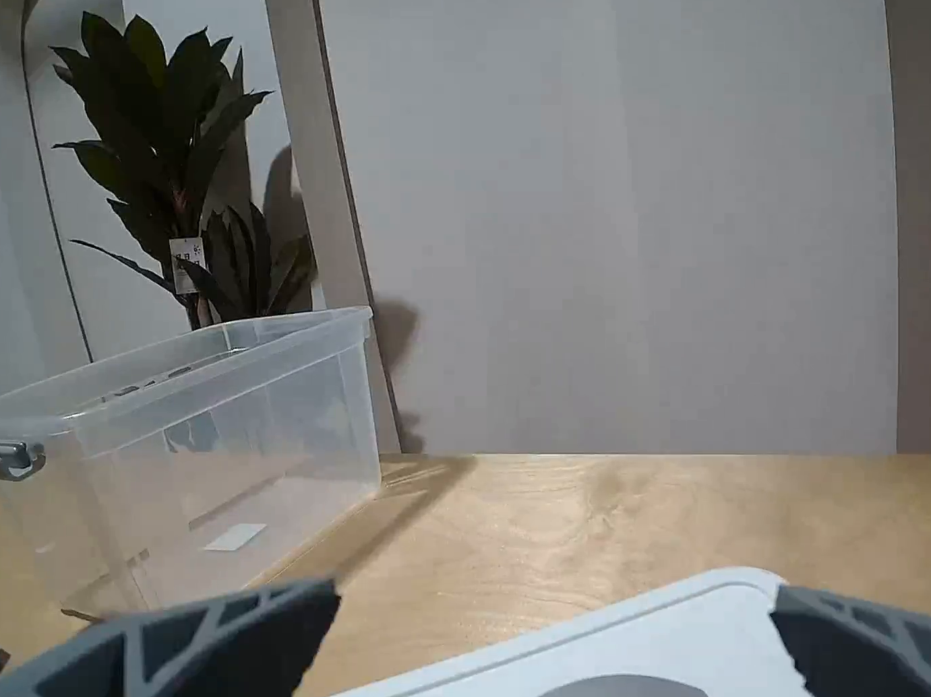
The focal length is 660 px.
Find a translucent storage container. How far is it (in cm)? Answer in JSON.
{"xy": [224, 448], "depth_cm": 41.8}
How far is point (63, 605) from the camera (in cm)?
44.0
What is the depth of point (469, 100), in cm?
153.0
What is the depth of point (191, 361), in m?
0.587
